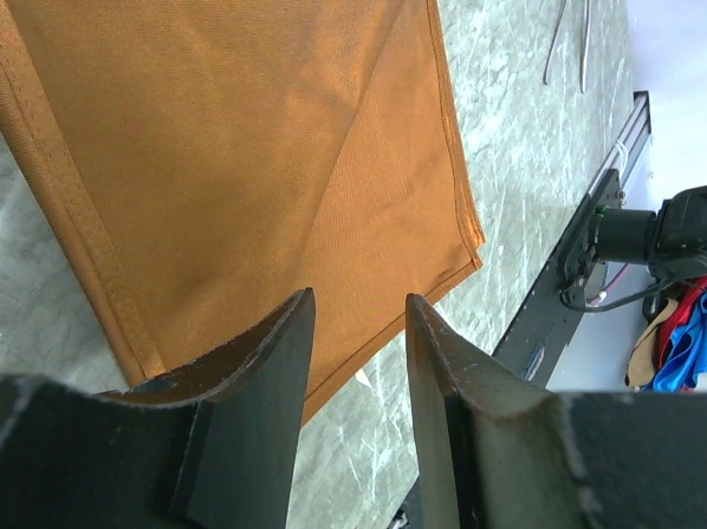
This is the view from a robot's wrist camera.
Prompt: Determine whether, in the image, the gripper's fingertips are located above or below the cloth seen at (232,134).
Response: In the image, the gripper's fingertips are below the cloth seen at (232,134).

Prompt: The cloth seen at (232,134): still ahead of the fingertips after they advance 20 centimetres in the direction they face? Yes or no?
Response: No.

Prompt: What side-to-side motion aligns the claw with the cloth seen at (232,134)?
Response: Roughly 5.6 centimetres left.

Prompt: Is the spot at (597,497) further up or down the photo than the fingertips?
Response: In the photo, the spot at (597,497) appears further down.

